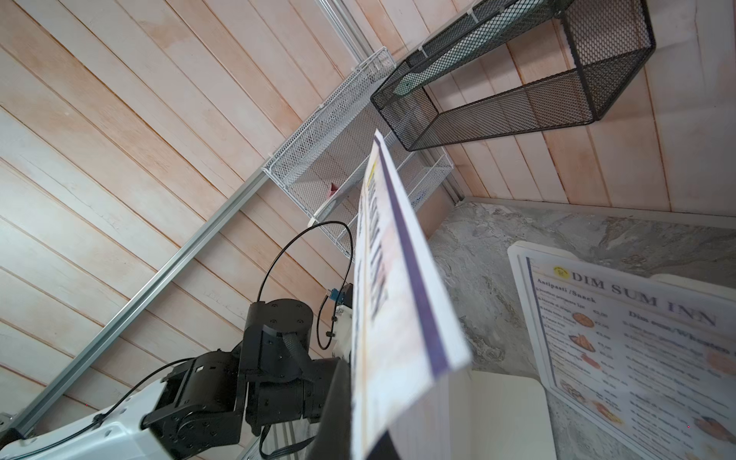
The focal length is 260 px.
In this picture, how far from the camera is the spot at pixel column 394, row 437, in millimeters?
184
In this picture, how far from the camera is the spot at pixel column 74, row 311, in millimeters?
502
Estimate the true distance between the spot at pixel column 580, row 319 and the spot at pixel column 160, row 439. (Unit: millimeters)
407
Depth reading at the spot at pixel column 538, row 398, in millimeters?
347
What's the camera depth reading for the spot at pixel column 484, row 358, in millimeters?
427
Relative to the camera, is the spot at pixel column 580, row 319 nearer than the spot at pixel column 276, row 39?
yes
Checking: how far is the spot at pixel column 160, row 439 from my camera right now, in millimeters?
234
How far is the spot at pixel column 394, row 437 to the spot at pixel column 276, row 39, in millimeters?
680
